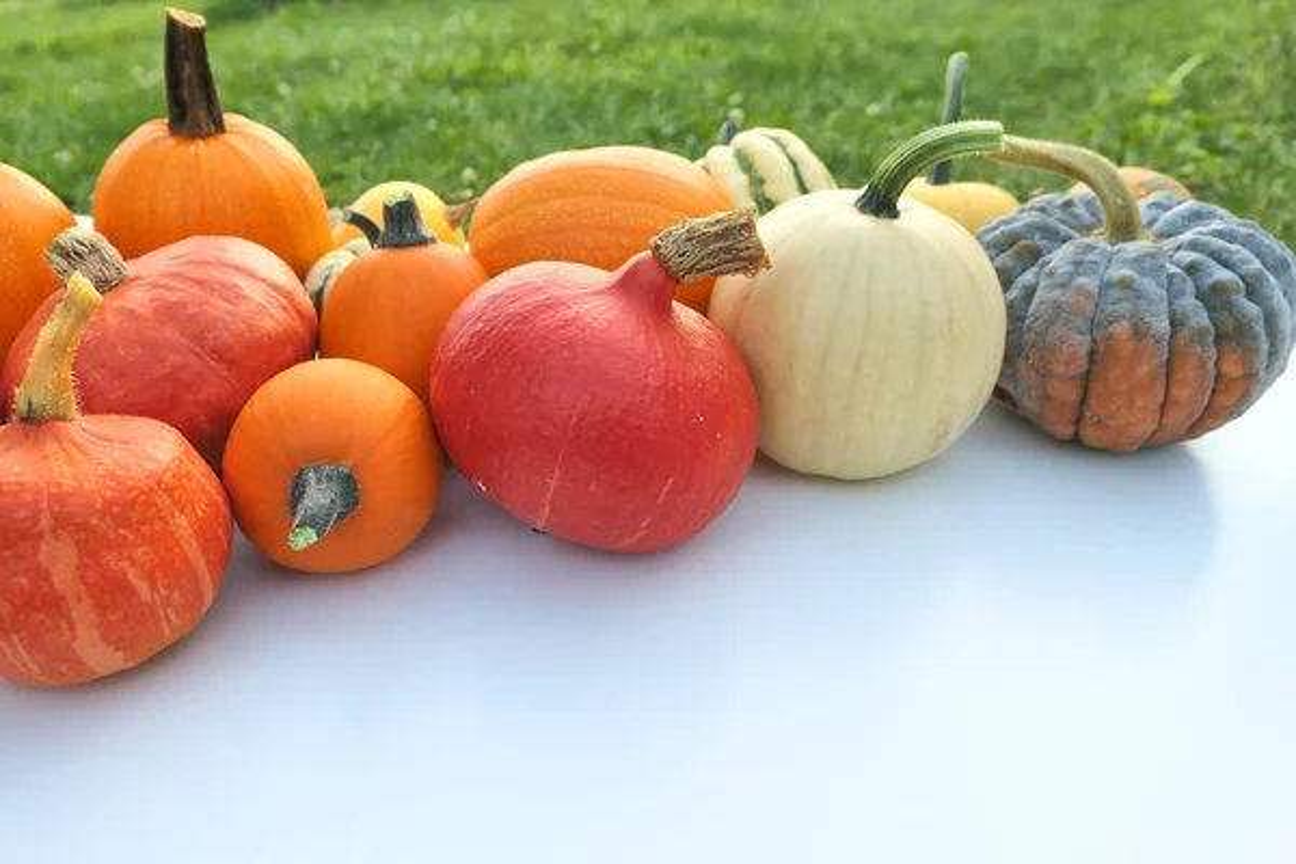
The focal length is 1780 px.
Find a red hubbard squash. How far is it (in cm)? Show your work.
Location: (603, 392)
Edge pixels: (465, 474), (767, 262)
Apparent size = √((767 − 465)² + (474 − 262)²) = 369 px
True size ≈ 18.8 cm
Depth = focal length × true size / apparent size = 1780 × 18.8 / 369 = 90.7 cm
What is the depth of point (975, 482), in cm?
102.5
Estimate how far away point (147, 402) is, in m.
0.916
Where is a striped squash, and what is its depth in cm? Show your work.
Location: (765, 167)
Edge pixels: (700, 158), (834, 180)
Apparent size = √((834 − 700)² + (180 − 158)²) = 136 px
True size ≈ 9.1 cm
Depth = focal length × true size / apparent size = 1780 × 9.1 / 136 = 119.1 cm
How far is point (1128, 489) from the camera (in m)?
1.019
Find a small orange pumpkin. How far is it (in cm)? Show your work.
Location: (592, 210)
Edge pixels: (474, 221), (726, 197)
Apparent size = √((726 − 474)² + (221 − 197)²) = 253 px
True size ≈ 14.9 cm
Depth = focal length × true size / apparent size = 1780 × 14.9 / 253 = 104.8 cm
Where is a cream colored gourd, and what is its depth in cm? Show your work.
Location: (871, 320)
Edge pixels: (819, 471), (936, 130)
Apparent size = √((936 − 819)² + (471 − 130)²) = 361 px
True size ≈ 19.6 cm
Depth = focal length × true size / apparent size = 1780 × 19.6 / 361 = 96.6 cm
